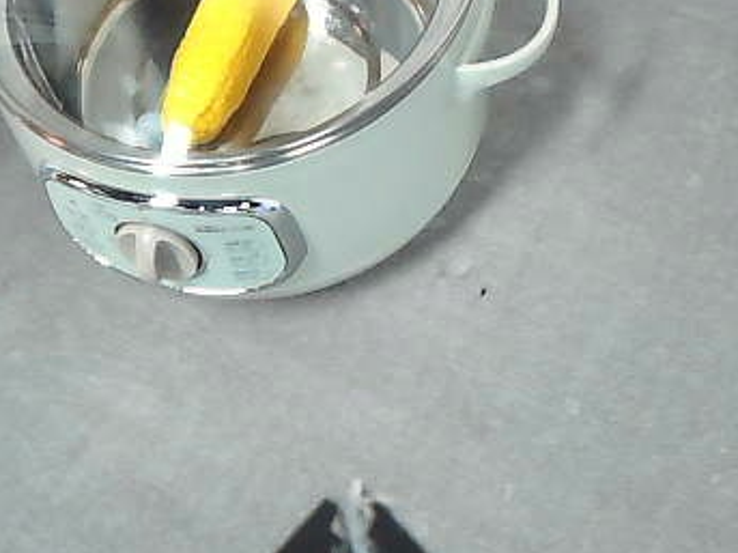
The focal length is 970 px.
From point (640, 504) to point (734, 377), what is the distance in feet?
0.268

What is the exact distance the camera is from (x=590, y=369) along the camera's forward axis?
1.599ft

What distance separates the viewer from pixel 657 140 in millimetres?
545

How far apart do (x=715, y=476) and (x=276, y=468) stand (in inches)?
8.30

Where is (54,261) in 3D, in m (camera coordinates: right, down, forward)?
(-0.175, -0.008, 0.540)

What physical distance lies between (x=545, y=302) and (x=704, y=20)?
0.675 feet

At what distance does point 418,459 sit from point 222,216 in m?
0.157

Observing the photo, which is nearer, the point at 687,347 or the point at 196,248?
the point at 196,248

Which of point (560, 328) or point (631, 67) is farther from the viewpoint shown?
point (631, 67)

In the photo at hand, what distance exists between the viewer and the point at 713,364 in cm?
48.3

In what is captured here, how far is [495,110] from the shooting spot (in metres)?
0.563

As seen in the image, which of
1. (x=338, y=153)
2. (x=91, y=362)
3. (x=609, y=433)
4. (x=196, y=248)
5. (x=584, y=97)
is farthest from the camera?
(x=584, y=97)

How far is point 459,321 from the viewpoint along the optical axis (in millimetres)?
505

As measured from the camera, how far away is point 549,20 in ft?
1.420

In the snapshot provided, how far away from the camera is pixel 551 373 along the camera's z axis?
1.601 feet

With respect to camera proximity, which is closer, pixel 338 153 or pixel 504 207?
pixel 338 153

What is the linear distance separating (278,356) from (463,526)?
0.426 feet

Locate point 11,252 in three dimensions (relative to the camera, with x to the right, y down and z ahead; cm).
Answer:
(-20.0, -1.3, 54.4)

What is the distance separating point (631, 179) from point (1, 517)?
37.3 cm

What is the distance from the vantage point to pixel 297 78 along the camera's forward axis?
1.783 feet

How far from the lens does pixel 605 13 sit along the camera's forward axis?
0.588m

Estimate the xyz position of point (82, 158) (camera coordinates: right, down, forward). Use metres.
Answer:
(-0.117, -0.048, 0.401)

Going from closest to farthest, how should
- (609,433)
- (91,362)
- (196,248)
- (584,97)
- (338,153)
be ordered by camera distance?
(338,153) < (196,248) < (609,433) < (91,362) < (584,97)
